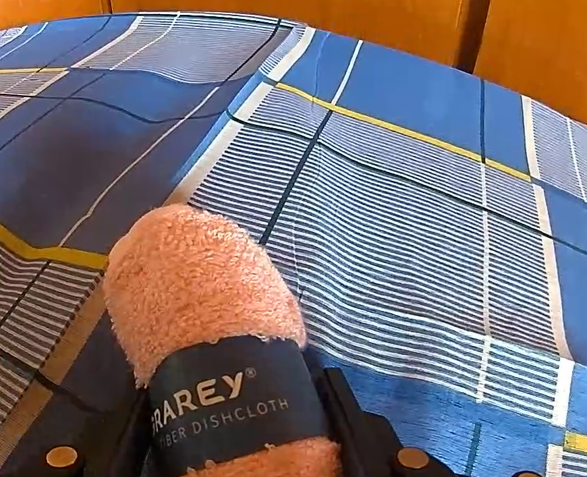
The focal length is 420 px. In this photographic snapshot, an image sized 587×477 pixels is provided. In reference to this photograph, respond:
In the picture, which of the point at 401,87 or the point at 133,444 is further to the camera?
the point at 401,87

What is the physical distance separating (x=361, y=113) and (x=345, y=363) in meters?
0.16

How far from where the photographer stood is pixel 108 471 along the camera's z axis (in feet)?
0.22

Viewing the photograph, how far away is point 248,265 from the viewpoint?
0.355 feet

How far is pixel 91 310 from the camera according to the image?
126 millimetres

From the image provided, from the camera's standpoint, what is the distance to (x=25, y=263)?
0.14 m

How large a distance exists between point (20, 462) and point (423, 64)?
320mm

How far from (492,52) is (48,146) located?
34.8cm

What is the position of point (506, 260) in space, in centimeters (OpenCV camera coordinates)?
(9.7, 0.8, 17.0)

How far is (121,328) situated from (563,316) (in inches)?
6.78

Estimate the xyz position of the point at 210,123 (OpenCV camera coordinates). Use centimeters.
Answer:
(-4.2, -6.0, 20.8)

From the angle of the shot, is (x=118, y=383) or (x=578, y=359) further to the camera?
(x=578, y=359)

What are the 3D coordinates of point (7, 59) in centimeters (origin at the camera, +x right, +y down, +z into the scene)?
(-26.8, -18.3, 30.5)

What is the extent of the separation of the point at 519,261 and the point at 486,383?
70 mm

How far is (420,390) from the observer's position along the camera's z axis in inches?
4.85

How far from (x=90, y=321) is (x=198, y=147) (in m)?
0.10

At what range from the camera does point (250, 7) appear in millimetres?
351

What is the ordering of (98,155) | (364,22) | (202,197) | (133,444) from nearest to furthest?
(133,444)
(202,197)
(98,155)
(364,22)

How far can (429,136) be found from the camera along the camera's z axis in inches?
9.00

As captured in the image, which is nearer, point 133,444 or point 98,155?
point 133,444

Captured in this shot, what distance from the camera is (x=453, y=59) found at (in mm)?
334

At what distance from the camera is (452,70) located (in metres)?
0.27

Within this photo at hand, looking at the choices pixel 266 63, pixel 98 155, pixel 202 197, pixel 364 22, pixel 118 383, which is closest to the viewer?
pixel 118 383
